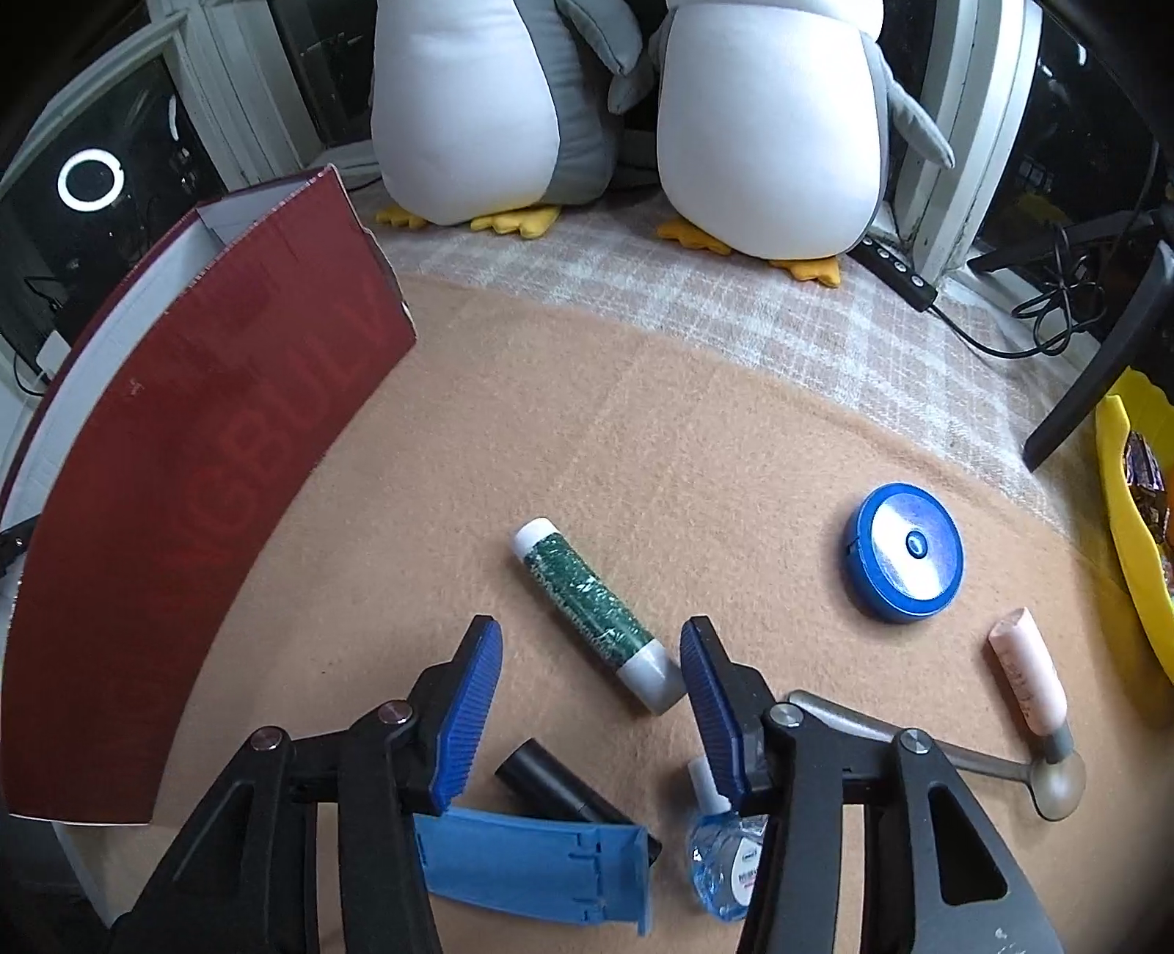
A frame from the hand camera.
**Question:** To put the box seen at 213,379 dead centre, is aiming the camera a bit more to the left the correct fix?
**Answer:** yes

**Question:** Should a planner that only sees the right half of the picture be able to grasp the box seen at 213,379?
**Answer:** no

